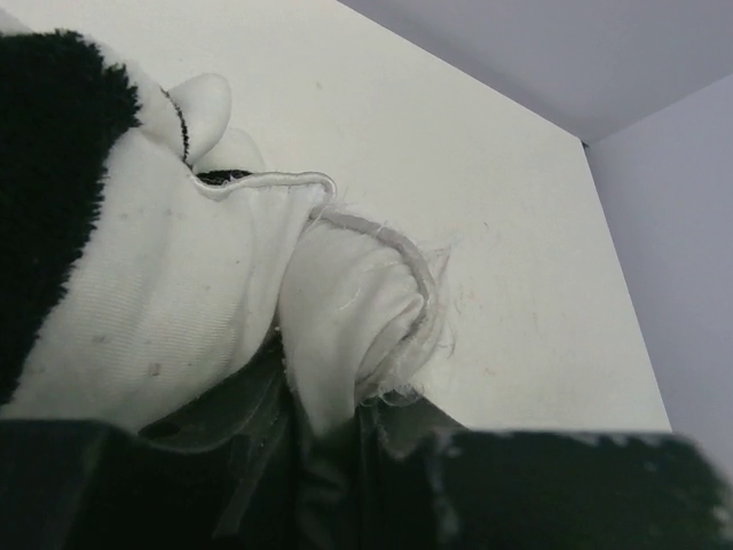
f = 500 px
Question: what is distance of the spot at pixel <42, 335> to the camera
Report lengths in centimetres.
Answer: 8.4 centimetres

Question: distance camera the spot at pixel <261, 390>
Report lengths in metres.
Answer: 0.093 metres

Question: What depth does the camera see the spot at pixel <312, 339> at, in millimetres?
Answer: 116 millimetres

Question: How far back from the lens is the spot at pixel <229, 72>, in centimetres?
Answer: 27.8 centimetres

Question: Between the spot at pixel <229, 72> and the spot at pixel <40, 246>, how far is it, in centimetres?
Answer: 22.2 centimetres

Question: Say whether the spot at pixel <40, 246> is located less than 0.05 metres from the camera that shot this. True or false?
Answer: false

